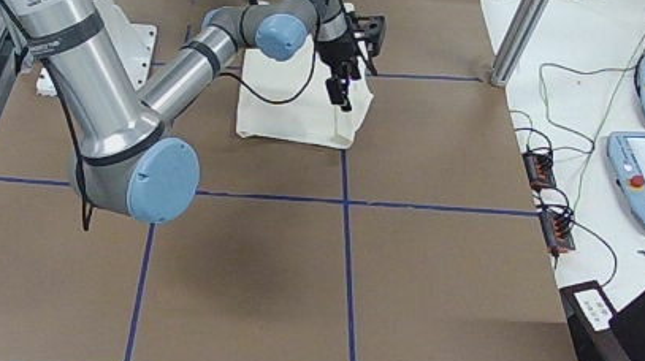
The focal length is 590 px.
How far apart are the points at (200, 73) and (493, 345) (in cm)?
71.2
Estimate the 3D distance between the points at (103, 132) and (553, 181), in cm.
112.0
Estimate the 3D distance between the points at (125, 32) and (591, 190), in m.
1.170
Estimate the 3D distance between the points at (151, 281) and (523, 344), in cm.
69.4
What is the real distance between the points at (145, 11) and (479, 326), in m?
1.164
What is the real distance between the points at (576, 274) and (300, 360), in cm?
66.7
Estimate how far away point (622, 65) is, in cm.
163.6
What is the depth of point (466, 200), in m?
1.244
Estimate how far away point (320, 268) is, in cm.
114.7
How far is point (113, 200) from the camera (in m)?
0.786
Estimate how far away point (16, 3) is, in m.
0.646
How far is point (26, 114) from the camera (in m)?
1.381
